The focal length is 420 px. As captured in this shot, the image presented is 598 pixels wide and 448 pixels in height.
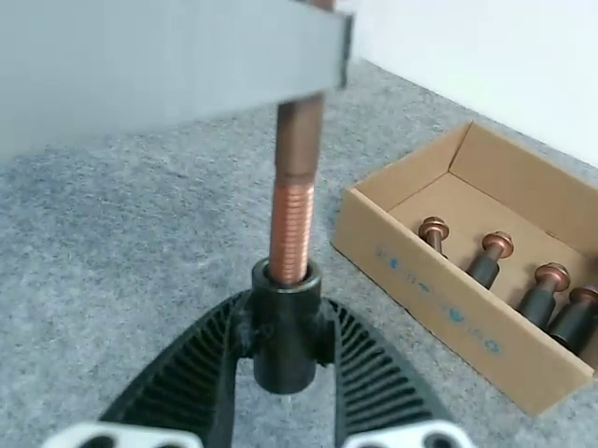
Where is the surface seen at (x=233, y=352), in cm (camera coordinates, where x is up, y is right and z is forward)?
(-3.1, -1.9, 10.4)

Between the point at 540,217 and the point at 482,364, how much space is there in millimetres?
148

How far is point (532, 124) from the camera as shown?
43.0 centimetres

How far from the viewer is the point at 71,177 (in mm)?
306

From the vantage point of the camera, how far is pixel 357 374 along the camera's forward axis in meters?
0.092

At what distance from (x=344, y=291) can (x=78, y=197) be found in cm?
19.4

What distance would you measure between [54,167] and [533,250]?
354 mm

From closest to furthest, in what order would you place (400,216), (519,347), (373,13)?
(519,347) < (400,216) < (373,13)

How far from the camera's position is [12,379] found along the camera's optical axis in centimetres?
20.2

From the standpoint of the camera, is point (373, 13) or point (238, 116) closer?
point (238, 116)

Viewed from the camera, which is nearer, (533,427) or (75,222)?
(533,427)

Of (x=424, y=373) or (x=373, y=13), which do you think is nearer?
(x=424, y=373)

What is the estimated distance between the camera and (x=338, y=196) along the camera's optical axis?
32.9 cm

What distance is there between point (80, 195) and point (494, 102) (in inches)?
15.71

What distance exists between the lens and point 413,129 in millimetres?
415

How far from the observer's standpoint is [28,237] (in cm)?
26.3

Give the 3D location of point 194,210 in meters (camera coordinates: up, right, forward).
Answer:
(0.010, -0.081, 0.297)

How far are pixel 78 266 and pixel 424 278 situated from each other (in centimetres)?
20.2

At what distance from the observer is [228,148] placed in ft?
1.161

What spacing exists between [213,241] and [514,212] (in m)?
0.233

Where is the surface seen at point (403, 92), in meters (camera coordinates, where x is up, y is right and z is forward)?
(0.146, 0.103, 0.469)

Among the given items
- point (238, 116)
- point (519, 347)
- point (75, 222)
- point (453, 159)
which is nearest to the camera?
point (519, 347)

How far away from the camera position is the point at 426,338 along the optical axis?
0.247m
